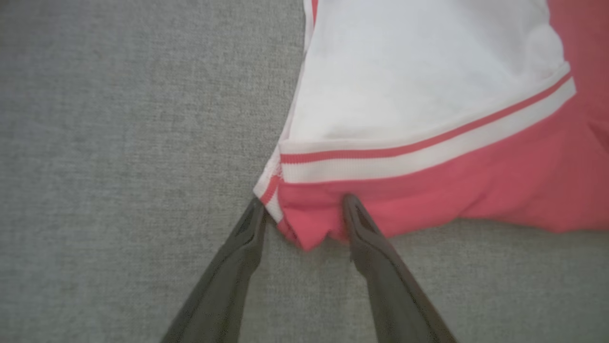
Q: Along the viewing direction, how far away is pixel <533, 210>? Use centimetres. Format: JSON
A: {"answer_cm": 10.4}
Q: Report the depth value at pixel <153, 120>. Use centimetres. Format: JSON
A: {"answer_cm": 9.3}
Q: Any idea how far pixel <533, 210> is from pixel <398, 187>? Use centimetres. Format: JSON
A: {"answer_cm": 6.8}
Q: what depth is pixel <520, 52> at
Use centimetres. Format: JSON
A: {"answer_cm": 11.8}
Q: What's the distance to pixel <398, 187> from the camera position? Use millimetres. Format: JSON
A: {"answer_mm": 100}
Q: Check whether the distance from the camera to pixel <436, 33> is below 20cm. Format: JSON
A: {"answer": true}
